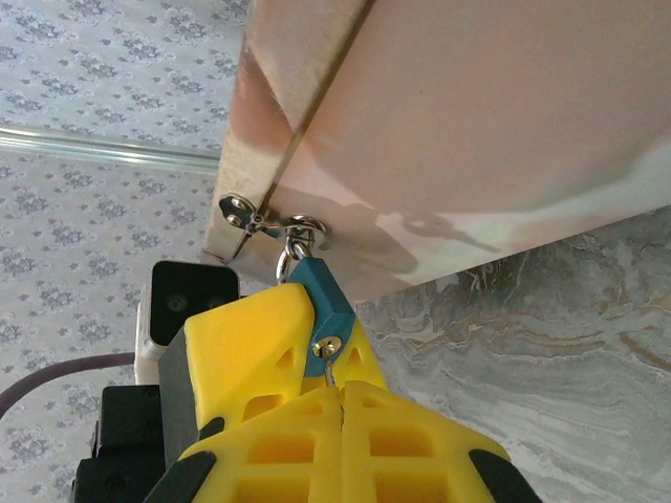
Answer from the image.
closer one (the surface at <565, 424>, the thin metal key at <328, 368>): The thin metal key at <328, 368>.
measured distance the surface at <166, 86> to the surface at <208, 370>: 67.3 centimeters.
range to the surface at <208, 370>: 10.4 centimeters.
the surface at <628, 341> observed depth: 13.6 centimeters.
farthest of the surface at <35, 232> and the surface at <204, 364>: The surface at <35, 232>.
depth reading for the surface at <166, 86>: 65.7 centimeters.
